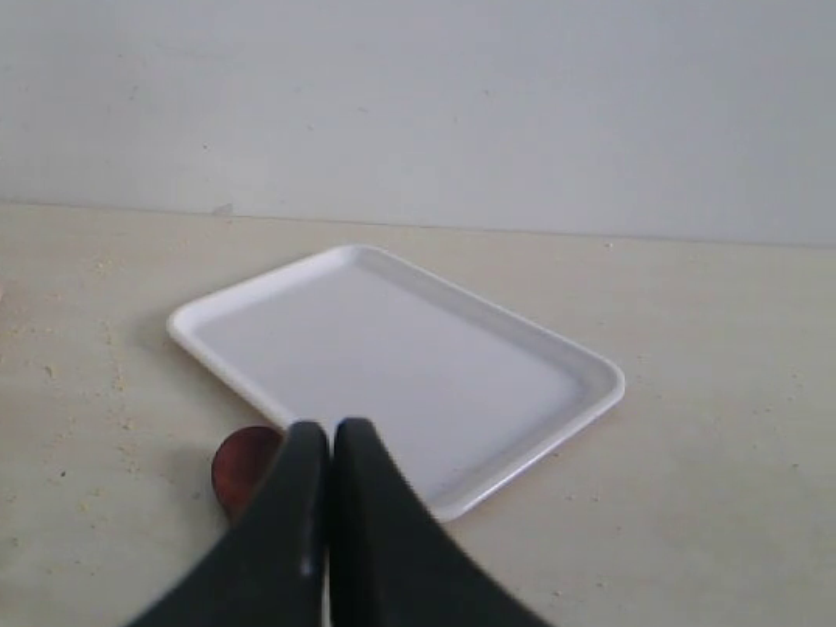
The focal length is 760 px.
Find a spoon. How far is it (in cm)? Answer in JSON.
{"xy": [243, 458], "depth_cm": 39.2}
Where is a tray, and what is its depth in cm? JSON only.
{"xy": [347, 332], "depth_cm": 53.1}
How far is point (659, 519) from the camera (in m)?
0.383
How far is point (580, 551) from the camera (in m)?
0.365
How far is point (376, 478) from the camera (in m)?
0.095
